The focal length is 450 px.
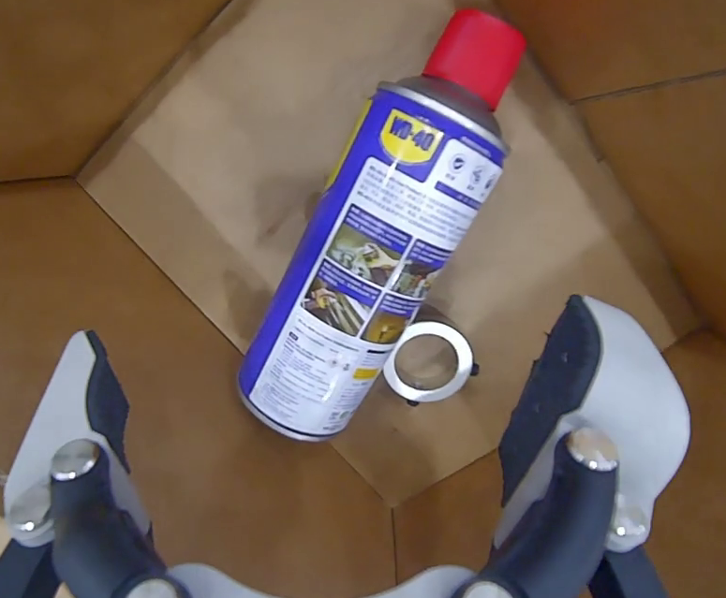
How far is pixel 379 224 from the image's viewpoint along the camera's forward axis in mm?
177

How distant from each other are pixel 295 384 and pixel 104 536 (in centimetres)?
13.5

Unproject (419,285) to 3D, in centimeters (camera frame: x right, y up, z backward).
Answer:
(2.3, 0.5, -19.3)

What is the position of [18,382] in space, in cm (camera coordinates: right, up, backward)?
(-11.7, -2.8, -14.2)

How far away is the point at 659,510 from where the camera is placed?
19.0cm

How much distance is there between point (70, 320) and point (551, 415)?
0.18 metres

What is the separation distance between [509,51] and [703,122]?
73 millimetres

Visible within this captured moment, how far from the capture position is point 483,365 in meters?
0.27

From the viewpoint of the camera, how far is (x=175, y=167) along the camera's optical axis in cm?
23.4

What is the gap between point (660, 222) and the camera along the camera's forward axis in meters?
0.21

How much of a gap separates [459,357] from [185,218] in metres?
0.17

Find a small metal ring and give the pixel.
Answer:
(428, 362)

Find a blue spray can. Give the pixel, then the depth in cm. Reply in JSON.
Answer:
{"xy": [382, 242], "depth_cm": 17.9}

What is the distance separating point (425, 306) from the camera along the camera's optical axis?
0.25m

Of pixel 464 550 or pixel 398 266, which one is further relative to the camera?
pixel 464 550

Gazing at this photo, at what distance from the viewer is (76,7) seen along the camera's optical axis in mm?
137

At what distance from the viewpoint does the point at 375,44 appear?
21.3 centimetres

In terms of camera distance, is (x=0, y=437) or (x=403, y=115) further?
(x=403, y=115)

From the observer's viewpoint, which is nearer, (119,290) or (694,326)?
(119,290)
